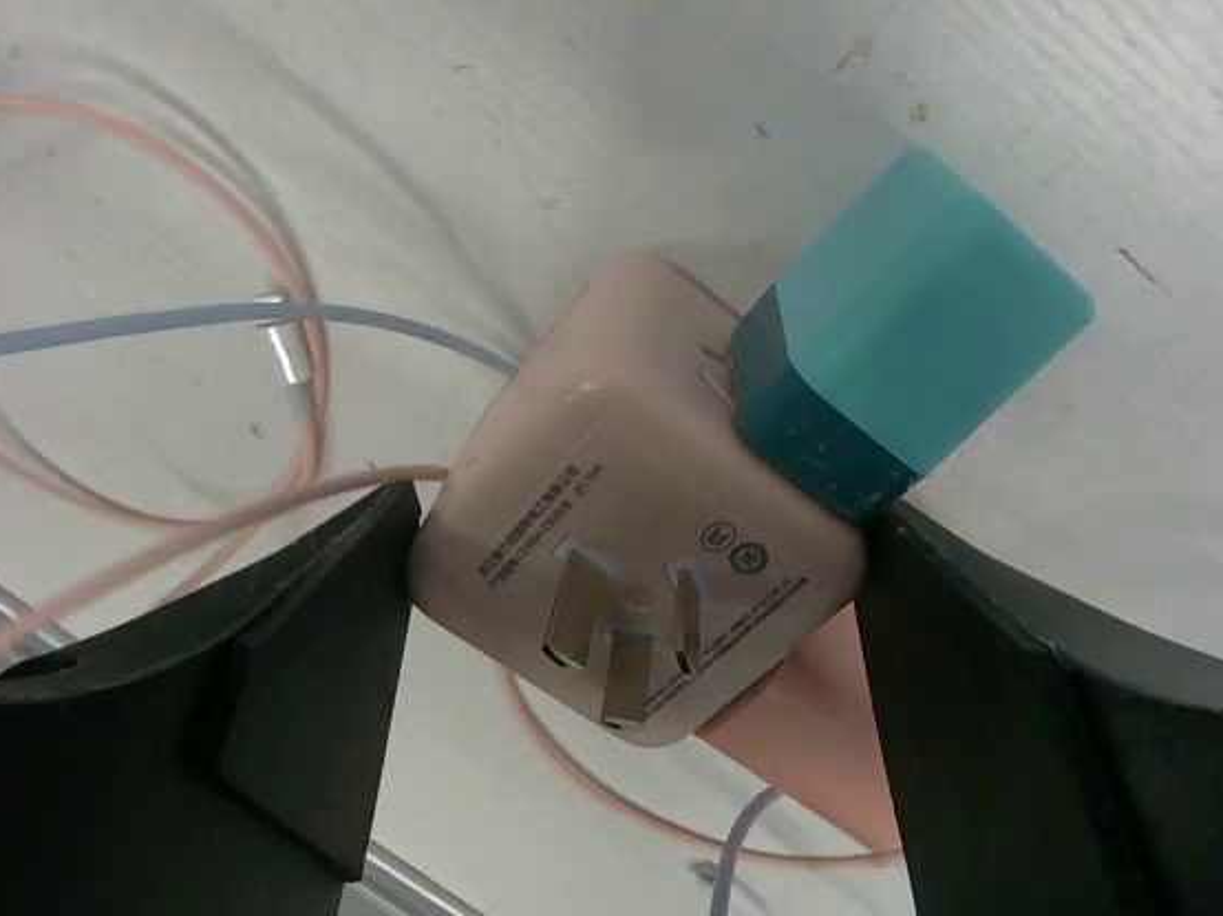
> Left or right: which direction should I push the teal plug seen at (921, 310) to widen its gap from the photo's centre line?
Right
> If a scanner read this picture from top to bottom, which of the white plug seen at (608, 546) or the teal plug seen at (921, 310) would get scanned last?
The white plug
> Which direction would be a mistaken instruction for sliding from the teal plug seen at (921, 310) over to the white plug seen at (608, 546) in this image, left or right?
Right
